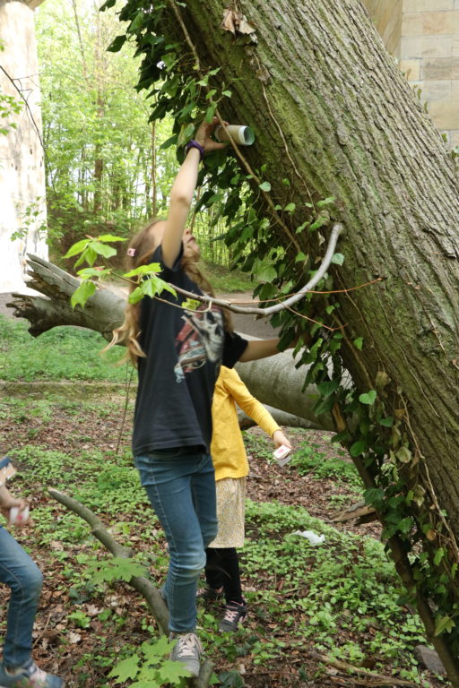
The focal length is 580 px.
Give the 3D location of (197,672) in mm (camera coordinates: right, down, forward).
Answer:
(-122, 1261, 2232)

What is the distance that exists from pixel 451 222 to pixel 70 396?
23.6ft

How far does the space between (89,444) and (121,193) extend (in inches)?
768

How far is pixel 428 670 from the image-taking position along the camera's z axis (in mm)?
2854

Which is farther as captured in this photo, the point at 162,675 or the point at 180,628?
the point at 180,628

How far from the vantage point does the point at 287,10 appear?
1.81m

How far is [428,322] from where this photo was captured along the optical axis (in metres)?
1.75

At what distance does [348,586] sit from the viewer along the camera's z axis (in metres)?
3.58

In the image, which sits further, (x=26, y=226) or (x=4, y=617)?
(x=26, y=226)

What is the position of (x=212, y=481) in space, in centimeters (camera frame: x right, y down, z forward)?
(-7, 58, 247)

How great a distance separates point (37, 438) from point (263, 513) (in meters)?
2.79

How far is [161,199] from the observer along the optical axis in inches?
902

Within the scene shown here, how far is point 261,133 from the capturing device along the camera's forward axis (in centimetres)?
188

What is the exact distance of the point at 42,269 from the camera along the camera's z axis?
4562mm

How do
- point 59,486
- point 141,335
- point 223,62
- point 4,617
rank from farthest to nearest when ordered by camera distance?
point 59,486
point 4,617
point 141,335
point 223,62

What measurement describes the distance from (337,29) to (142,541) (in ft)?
10.9

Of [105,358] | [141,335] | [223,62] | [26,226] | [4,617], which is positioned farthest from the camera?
[26,226]

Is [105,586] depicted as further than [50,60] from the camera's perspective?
No

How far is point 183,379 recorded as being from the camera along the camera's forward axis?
2.19m

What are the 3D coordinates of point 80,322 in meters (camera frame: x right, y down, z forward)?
(-1.16, -0.16, 4.53)

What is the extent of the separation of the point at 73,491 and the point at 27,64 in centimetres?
1307

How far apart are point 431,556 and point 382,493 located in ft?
0.86

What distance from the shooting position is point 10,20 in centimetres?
1362
